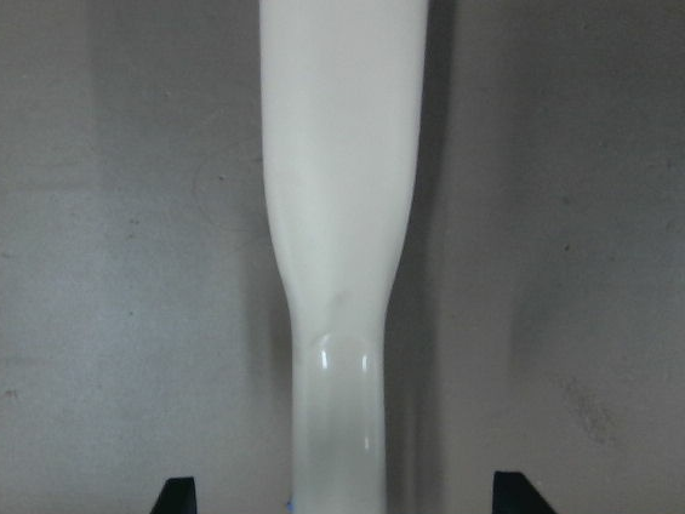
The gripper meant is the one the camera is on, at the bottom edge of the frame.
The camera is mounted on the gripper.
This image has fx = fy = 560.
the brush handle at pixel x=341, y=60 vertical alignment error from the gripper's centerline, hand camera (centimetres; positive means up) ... 11.2
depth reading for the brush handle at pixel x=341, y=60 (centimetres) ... 12.4
